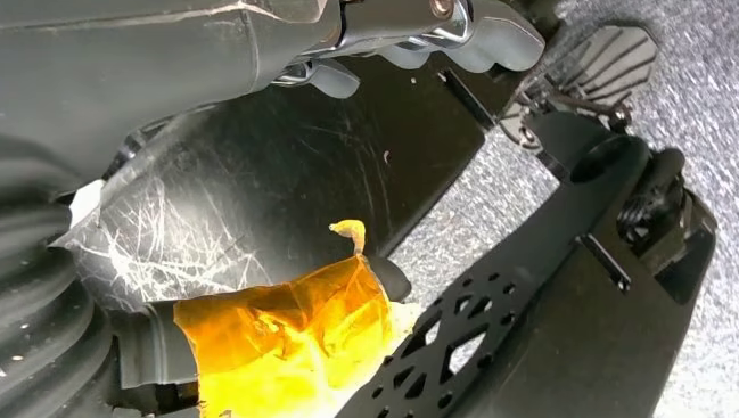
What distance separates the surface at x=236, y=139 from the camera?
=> Approx. 0.191 meters.
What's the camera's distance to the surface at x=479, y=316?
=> Approx. 0.271 meters.
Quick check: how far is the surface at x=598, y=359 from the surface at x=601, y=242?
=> Approx. 0.061 meters.
